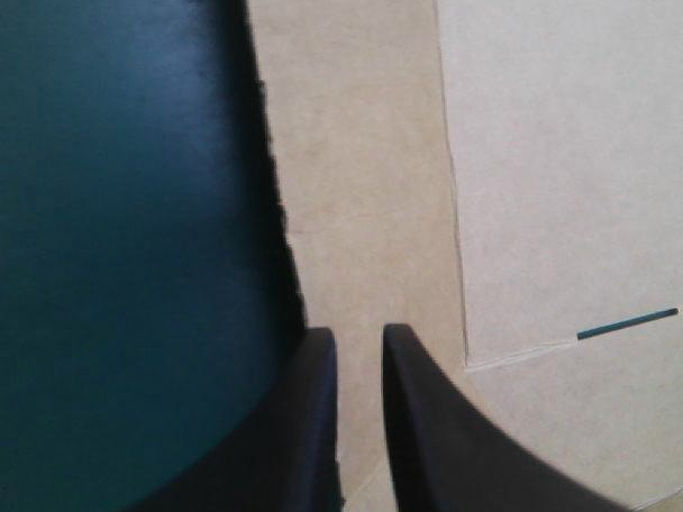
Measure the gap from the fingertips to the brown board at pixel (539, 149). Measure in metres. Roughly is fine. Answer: 0.17 m
